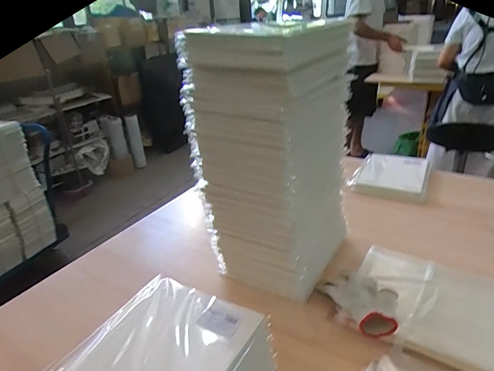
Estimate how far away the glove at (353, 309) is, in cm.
68.6
